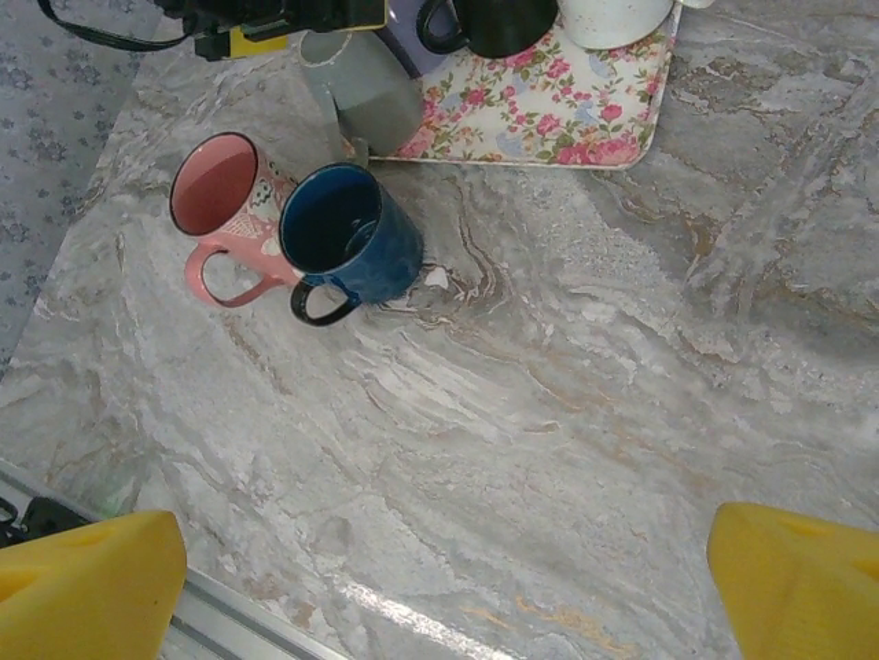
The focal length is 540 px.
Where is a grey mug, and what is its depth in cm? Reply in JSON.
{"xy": [371, 103], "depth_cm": 44.2}
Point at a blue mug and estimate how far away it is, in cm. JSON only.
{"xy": [346, 234], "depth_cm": 46.8}
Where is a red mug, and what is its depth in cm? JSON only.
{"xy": [230, 193], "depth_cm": 45.3}
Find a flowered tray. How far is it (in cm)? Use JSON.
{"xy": [559, 103], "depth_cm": 44.0}
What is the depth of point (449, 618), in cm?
36.6
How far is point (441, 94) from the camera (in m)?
0.490
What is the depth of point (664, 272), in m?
0.374
